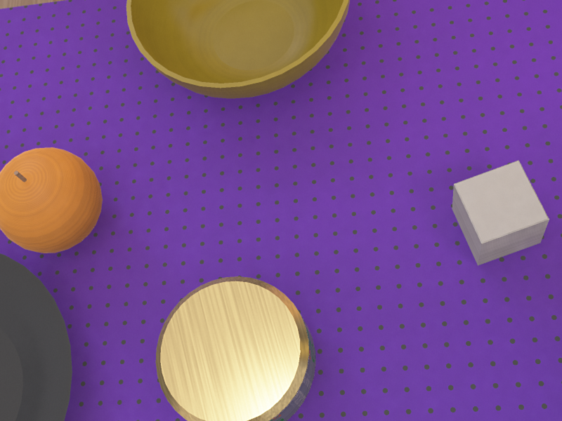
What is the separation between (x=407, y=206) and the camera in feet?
1.52

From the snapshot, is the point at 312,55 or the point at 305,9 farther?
the point at 305,9

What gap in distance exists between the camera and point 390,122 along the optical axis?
48.8 cm

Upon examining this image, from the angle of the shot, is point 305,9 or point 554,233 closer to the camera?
point 554,233

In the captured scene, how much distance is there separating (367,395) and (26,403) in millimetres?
199

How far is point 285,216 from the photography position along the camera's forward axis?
476 mm

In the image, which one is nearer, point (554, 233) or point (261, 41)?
point (554, 233)

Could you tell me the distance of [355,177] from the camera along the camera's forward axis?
18.80 inches

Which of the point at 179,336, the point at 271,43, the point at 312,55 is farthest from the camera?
the point at 271,43

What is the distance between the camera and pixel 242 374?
40.7cm

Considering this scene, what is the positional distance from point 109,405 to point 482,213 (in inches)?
9.42

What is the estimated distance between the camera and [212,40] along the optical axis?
53.2 centimetres

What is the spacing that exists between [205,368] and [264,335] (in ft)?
0.12

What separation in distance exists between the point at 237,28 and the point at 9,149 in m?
0.18

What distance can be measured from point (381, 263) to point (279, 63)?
15.5 centimetres

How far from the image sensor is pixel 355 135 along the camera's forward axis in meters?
0.49

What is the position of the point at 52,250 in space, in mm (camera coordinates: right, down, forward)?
(-138, 24, 465)

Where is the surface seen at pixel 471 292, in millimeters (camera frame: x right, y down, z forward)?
(108, 47, 437)

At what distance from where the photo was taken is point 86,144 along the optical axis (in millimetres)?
522

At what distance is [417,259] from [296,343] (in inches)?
3.65

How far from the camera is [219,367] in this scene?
411mm

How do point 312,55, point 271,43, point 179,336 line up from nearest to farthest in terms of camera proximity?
point 179,336, point 312,55, point 271,43

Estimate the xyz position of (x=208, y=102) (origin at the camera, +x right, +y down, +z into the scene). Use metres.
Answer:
(-0.049, -0.072, 0.518)
